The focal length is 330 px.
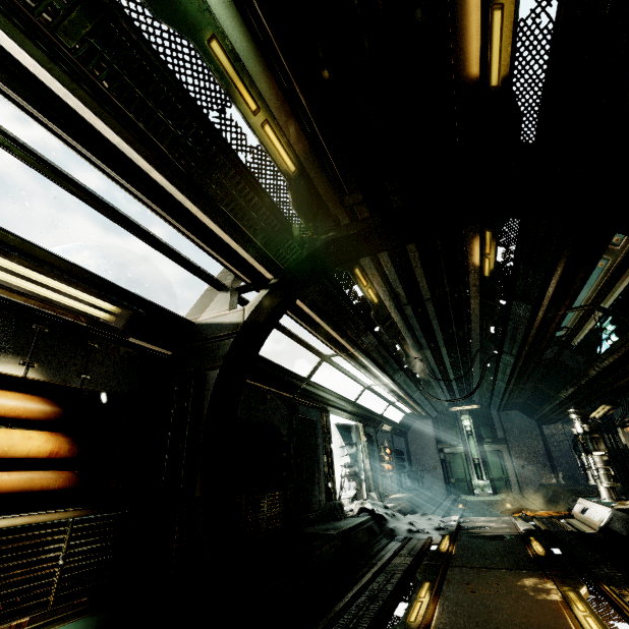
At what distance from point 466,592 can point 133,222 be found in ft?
20.3

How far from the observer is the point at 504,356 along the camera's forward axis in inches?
369

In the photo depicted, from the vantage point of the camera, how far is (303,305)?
17.8ft

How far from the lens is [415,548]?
673 centimetres

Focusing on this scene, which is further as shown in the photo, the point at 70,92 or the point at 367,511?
the point at 367,511

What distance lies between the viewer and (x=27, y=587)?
291cm

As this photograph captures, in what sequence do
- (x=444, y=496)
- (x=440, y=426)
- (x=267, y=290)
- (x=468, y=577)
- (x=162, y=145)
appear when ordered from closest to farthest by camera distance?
(x=162, y=145) < (x=267, y=290) < (x=468, y=577) < (x=444, y=496) < (x=440, y=426)

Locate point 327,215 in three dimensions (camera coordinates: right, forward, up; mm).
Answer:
(172, 4399, 1335)

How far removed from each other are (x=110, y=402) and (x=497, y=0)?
17.7 ft

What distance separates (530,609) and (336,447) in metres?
22.9

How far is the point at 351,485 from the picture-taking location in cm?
2163

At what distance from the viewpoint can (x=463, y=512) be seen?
11.4 m

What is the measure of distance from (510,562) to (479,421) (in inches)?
564

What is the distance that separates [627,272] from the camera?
5.94 meters

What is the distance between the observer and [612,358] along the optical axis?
7066 millimetres

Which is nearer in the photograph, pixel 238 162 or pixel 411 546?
pixel 238 162

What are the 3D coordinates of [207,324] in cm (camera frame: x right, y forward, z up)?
(-154, 467, -14)

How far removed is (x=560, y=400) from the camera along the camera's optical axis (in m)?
11.7

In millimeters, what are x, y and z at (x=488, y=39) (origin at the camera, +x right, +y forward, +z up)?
(1416, 2663, 2244)

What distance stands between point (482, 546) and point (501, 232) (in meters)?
6.31

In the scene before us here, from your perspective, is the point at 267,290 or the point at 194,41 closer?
the point at 194,41

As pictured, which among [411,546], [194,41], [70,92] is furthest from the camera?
[411,546]

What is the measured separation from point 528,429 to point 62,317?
20.6 m
